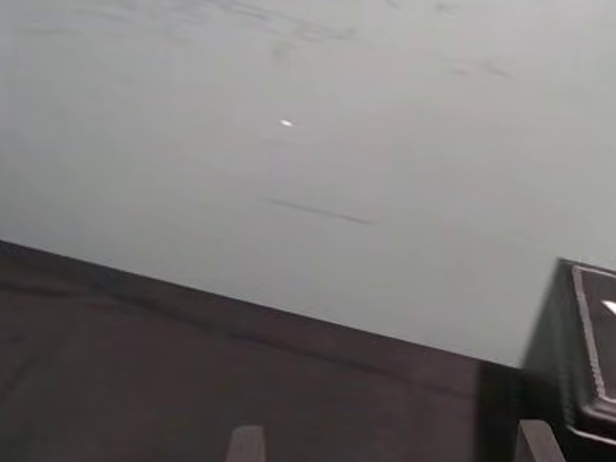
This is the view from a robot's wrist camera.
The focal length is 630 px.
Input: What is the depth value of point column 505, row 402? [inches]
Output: 14.1
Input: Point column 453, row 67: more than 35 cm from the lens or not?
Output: Yes.
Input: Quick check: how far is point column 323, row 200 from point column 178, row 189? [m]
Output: 0.168
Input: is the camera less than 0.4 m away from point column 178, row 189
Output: No.
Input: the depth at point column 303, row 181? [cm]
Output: 66.2
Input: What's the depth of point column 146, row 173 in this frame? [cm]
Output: 71.3
